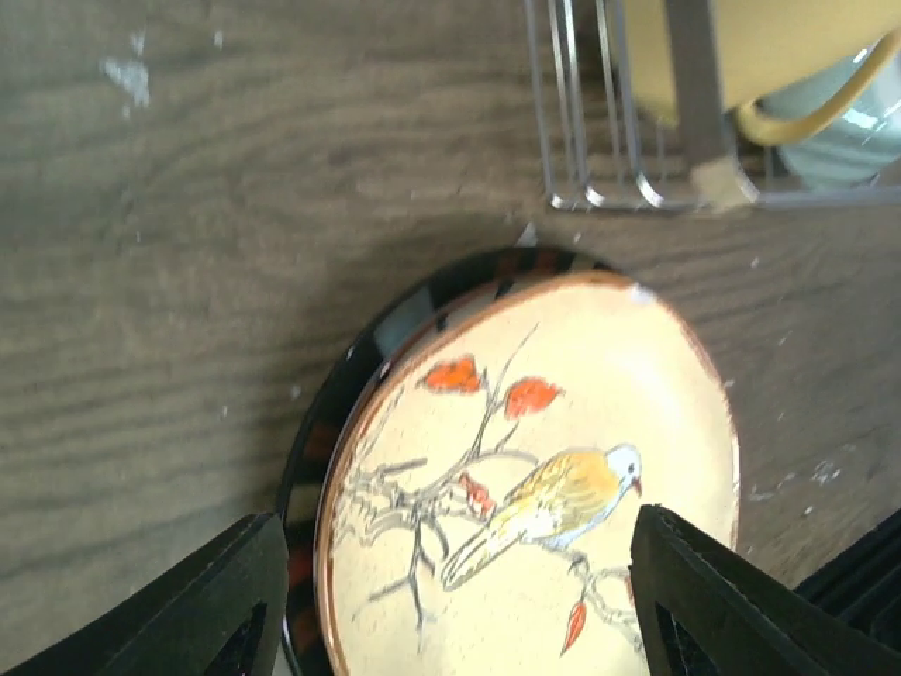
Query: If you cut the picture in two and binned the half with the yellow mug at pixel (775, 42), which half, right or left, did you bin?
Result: Right
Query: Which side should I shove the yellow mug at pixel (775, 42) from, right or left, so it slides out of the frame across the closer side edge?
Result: Left
